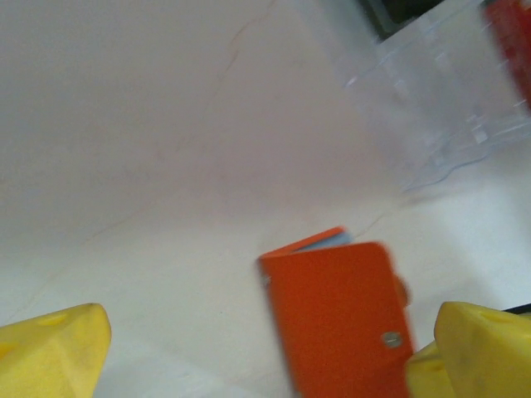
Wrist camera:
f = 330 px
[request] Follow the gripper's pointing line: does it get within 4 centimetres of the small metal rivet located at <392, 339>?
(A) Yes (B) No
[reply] (B) No
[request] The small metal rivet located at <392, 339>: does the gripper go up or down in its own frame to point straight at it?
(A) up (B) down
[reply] (B) down
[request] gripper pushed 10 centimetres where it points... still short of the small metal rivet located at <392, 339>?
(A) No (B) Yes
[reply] (A) No
